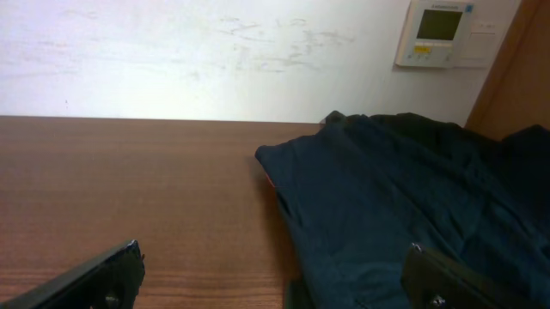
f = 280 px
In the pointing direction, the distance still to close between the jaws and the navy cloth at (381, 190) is 245 millimetres.
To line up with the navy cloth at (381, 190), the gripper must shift right.
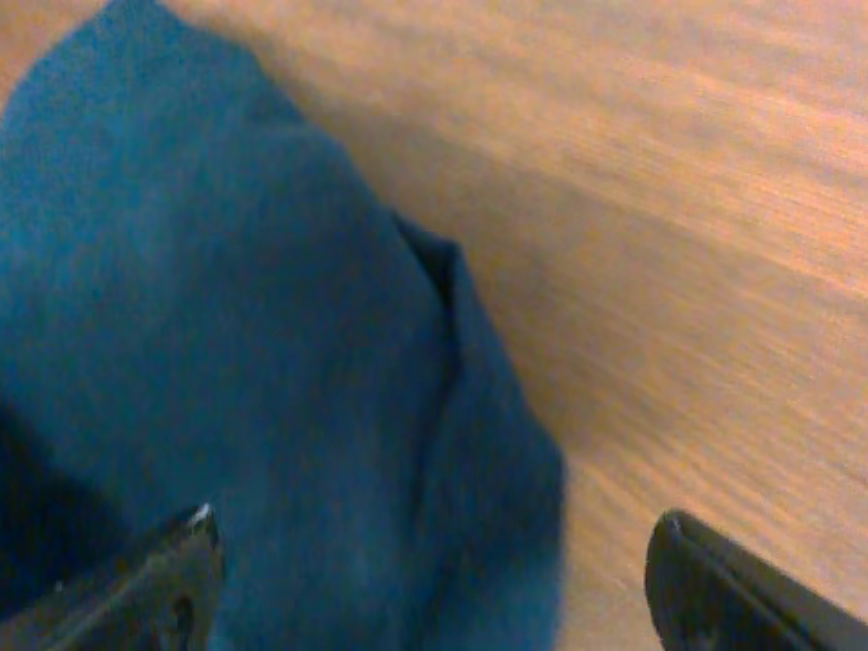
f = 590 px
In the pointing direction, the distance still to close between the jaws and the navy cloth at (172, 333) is 109 millimetres.
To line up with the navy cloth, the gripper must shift left.
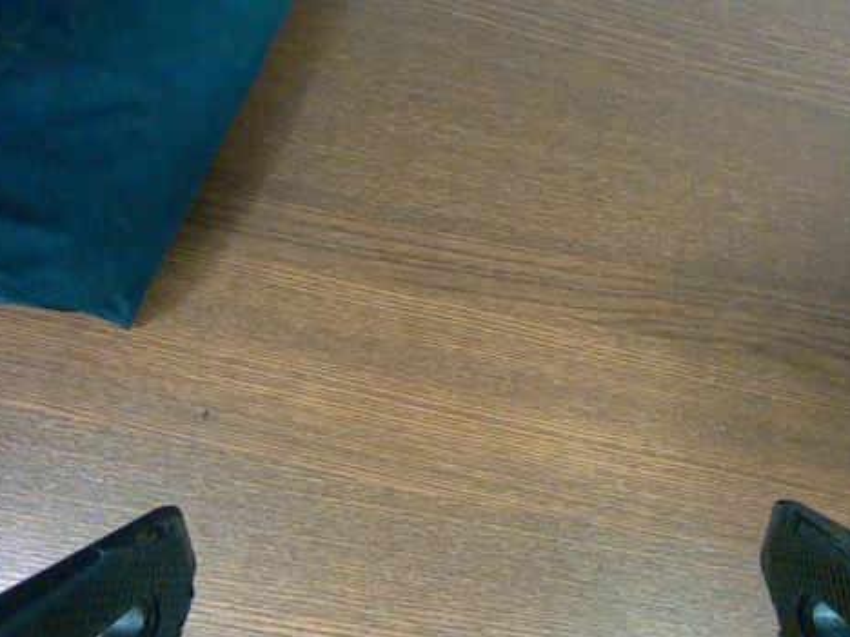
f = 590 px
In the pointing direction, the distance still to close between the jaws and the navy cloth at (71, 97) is 216 millimetres.
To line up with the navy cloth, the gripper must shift left.
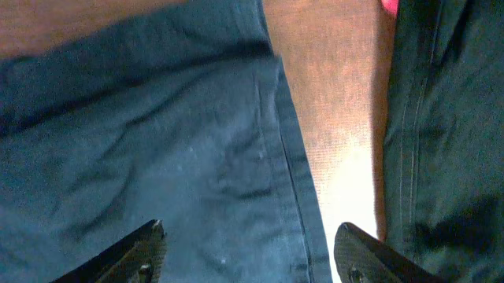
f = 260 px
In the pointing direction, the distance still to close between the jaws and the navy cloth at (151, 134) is 95 millimetres.
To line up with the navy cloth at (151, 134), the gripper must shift left.
